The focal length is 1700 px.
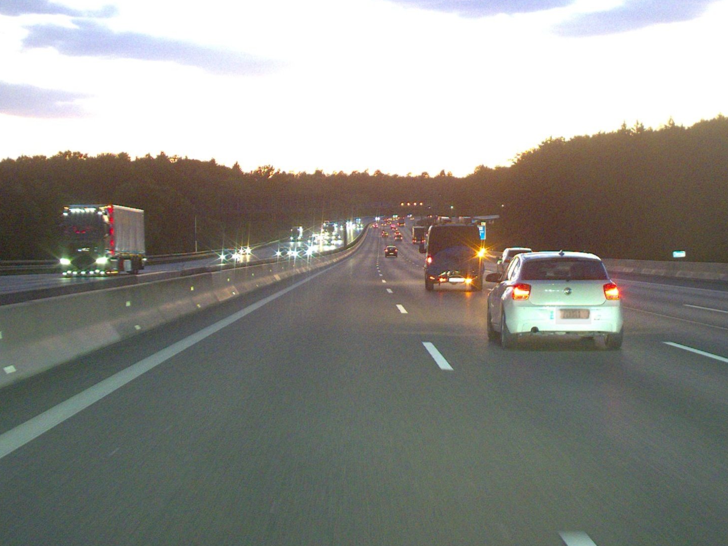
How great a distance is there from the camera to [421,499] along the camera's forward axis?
10.2 m

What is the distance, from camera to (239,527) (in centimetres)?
916

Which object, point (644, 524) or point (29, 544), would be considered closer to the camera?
point (29, 544)

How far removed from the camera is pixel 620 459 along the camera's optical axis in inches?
480

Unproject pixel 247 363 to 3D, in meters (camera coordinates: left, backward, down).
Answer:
(1.47, -21.48, 1.13)

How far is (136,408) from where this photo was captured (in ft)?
51.2

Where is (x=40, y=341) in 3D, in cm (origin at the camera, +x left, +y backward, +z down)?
(373, -1967, 78)

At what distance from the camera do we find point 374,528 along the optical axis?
9.23m

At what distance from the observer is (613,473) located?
11.5 metres

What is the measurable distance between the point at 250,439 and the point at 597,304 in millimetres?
10761

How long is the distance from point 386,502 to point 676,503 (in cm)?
174

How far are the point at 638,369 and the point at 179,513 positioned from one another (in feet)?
39.3

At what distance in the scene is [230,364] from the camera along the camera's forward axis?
21.3 m

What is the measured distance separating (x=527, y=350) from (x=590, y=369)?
2.83 m

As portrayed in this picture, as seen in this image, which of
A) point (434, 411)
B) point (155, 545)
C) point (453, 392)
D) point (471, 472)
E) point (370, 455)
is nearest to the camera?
point (155, 545)

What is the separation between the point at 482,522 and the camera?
9340 mm

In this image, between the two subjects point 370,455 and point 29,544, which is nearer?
point 29,544

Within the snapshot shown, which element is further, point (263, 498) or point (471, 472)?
point (471, 472)

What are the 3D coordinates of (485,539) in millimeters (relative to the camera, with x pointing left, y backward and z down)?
(-628, -8829, 1375)

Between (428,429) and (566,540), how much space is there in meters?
5.29

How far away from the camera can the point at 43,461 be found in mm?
11884

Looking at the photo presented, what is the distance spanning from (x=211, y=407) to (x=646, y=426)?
405 centimetres

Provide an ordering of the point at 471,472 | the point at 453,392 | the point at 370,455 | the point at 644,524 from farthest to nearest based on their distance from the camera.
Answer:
1. the point at 453,392
2. the point at 370,455
3. the point at 471,472
4. the point at 644,524
